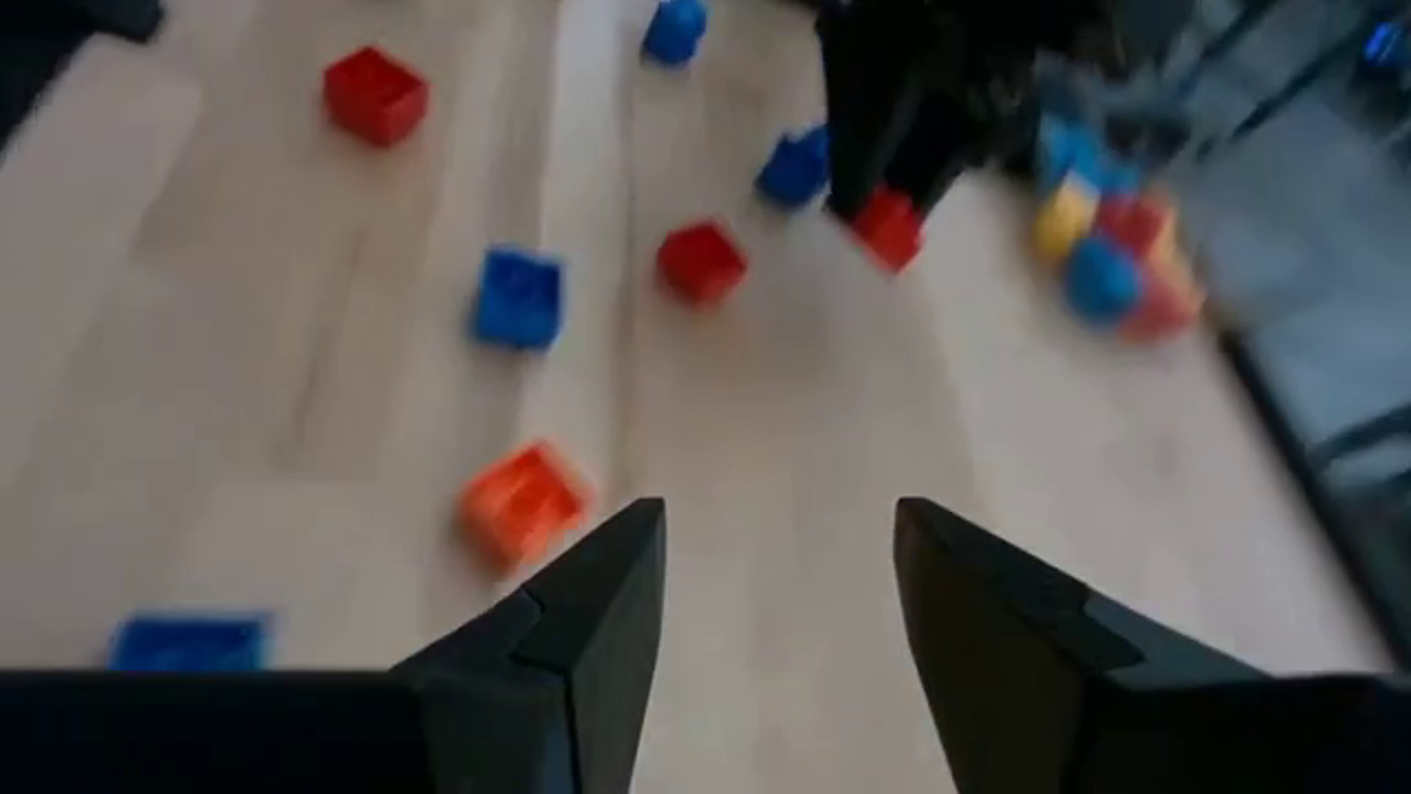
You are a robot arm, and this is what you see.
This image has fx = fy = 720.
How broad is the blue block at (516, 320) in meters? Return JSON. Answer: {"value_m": 0.032}
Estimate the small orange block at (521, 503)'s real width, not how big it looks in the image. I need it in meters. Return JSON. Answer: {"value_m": 0.037}
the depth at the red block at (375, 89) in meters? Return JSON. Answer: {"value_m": 0.308}
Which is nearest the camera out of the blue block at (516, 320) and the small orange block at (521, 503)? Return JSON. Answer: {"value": "small orange block"}
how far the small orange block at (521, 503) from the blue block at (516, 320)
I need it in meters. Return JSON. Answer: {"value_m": 0.079}
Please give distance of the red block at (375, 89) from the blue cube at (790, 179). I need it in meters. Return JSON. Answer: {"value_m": 0.221}
